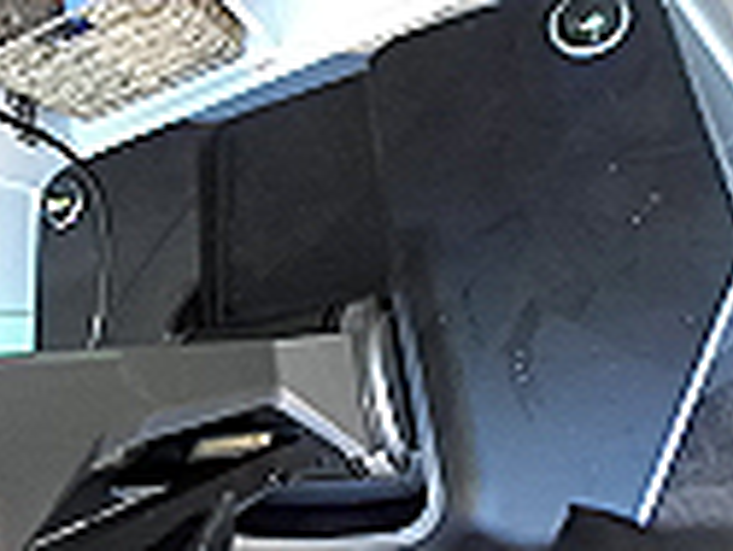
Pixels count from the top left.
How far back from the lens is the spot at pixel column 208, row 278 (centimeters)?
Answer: about 49.0 cm
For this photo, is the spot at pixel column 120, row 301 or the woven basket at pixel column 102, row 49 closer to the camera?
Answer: the spot at pixel column 120, row 301
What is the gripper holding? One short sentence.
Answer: The gripper isn't visibly holding anything.
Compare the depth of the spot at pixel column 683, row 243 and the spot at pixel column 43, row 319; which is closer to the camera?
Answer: the spot at pixel column 683, row 243
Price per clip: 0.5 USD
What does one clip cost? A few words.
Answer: 0.5 USD
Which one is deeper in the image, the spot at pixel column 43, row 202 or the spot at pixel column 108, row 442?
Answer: the spot at pixel column 43, row 202
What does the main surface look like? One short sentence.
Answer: It is a dark, mostly smooth surface with small pale specks.
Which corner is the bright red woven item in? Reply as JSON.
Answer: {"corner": "top left", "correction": "the woven item is tan, not bright red"}
